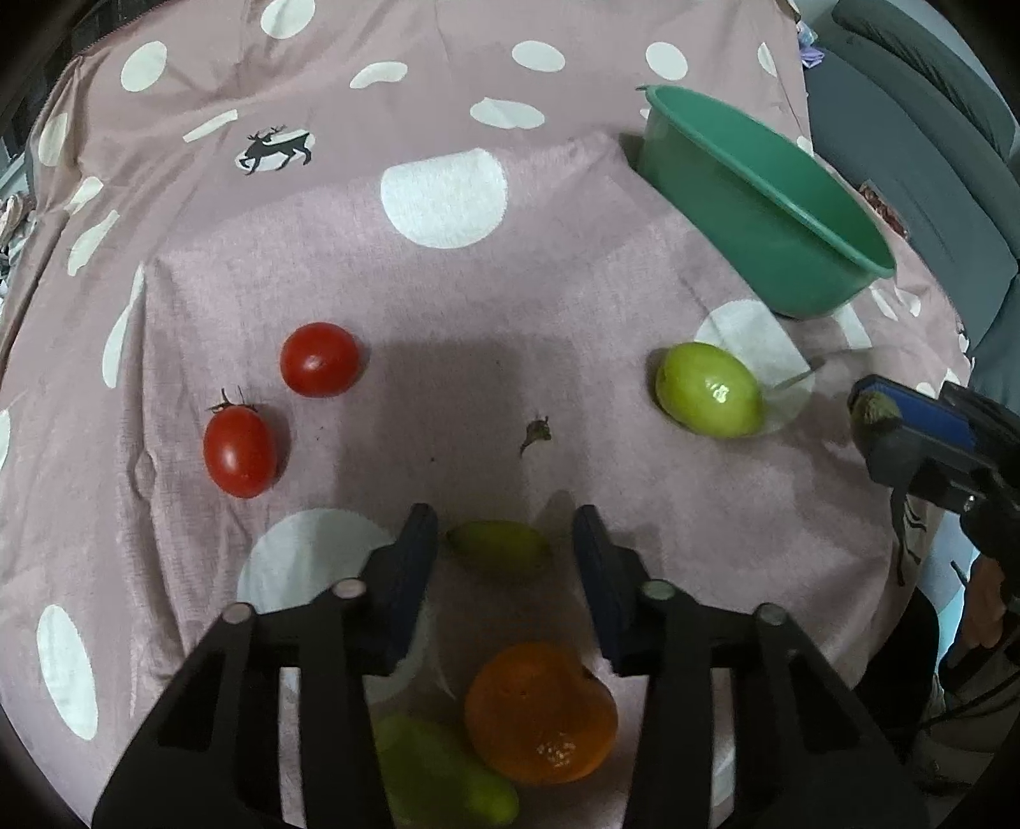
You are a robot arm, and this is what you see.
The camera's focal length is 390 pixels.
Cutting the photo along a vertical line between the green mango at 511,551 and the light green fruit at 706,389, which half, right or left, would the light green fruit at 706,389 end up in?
Right

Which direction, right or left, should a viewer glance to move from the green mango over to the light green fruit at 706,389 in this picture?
Right

